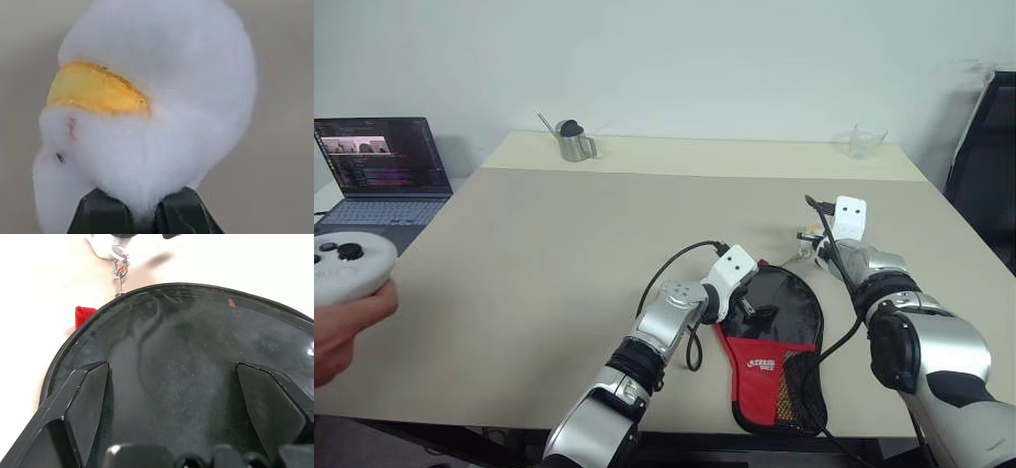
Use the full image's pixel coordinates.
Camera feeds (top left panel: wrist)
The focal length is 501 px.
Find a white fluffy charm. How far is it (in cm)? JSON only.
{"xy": [159, 79], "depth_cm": 8.6}
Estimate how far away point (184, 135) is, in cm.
8.7
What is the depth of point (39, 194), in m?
0.101
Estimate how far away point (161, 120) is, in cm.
8.6
